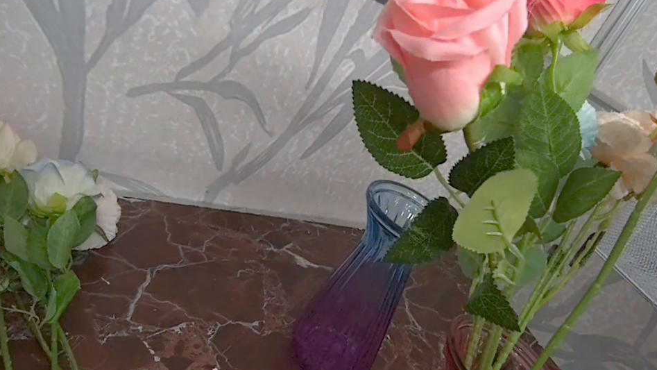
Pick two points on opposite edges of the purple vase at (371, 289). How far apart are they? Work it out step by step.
True size ≈ 7.7 cm
Endpoints: (334, 271), (398, 303)
Apparent size = sqrt((398 - 334)^2 + (303 - 271)^2) = 72 px
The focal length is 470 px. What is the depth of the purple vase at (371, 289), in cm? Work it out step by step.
Distance from the camera = focal length * true size / apparent size = 470 * 7.7 / 72 = 50.3 cm
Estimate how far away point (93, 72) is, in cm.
58.8
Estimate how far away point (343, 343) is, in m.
0.520
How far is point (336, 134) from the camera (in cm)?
79.0
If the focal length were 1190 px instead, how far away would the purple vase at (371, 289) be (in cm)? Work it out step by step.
Distance from the camera = focal length * true size / apparent size = 1190 * 7.7 / 72 = 127.3 cm
